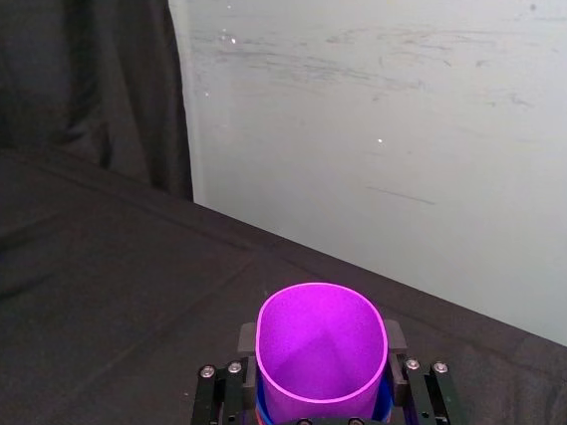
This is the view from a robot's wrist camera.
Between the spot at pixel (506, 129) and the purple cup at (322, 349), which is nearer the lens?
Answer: The purple cup at (322, 349)
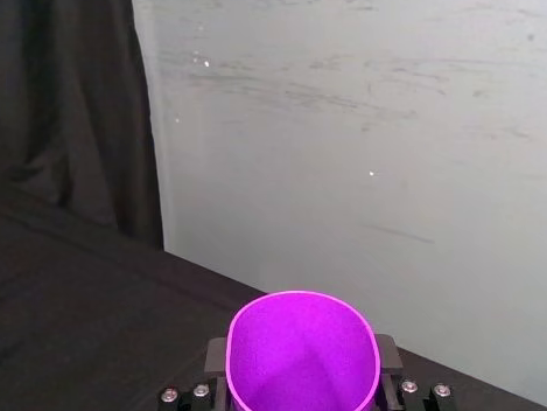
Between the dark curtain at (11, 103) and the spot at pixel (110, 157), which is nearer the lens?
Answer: The dark curtain at (11, 103)
